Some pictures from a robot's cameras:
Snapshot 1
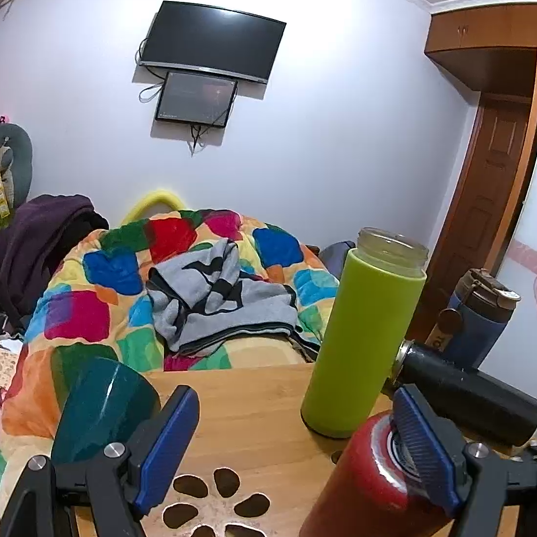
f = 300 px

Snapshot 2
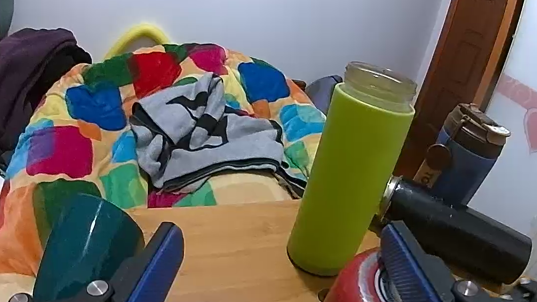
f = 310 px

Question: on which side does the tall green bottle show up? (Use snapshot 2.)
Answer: right

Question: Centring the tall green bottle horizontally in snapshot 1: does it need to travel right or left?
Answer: left

